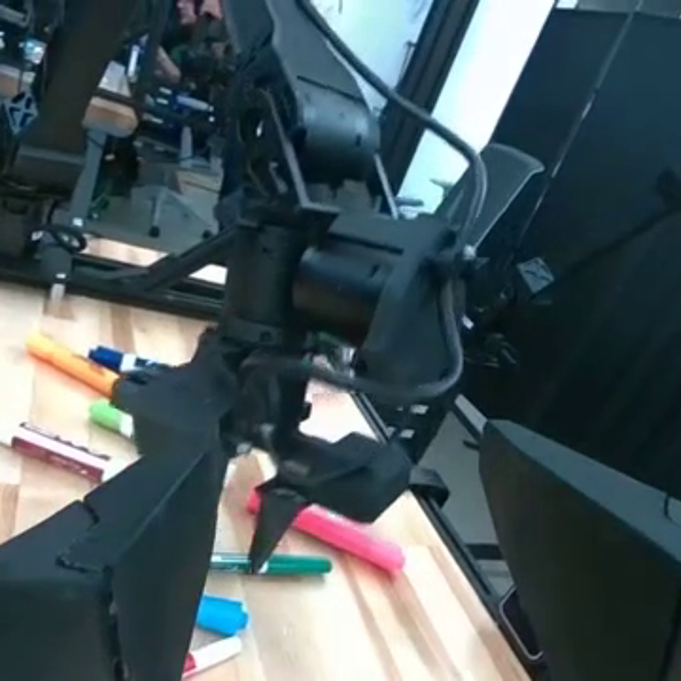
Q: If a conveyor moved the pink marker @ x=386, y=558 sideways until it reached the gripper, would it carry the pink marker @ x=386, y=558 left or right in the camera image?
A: left
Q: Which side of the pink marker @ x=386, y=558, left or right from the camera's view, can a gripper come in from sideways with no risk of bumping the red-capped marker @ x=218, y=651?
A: right
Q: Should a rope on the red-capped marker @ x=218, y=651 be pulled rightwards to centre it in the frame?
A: yes
